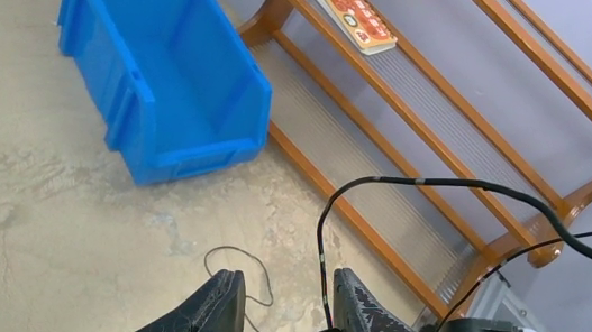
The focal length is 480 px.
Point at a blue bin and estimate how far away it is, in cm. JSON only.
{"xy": [174, 80], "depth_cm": 61.5}
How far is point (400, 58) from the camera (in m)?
0.66
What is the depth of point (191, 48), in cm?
60.3
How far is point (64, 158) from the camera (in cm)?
48.2
